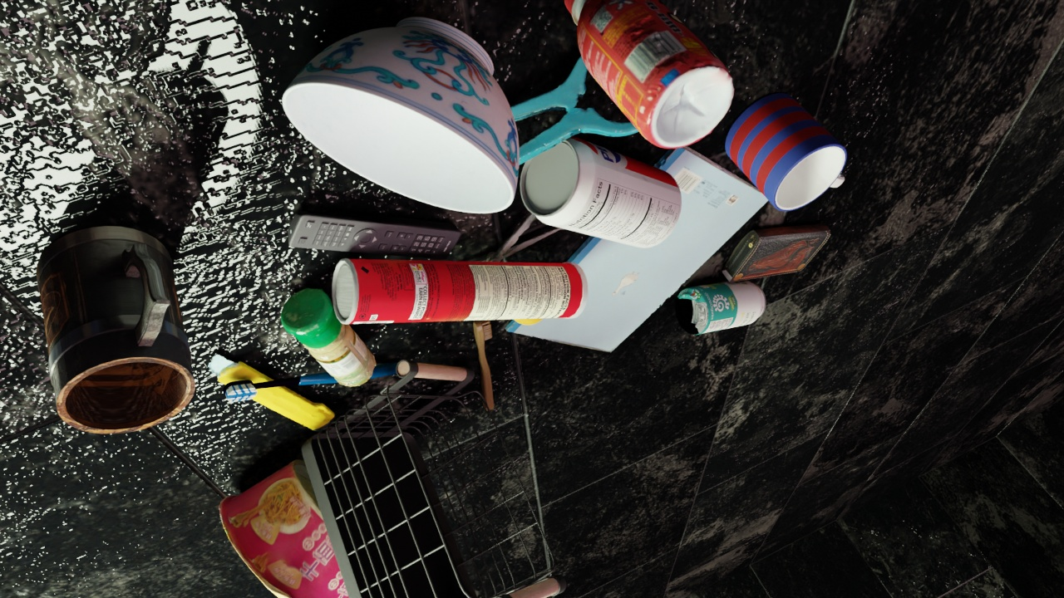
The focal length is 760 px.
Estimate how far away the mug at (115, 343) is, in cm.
47.2
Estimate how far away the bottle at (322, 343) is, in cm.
63.7
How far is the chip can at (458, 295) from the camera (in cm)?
63.3
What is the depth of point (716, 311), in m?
0.859
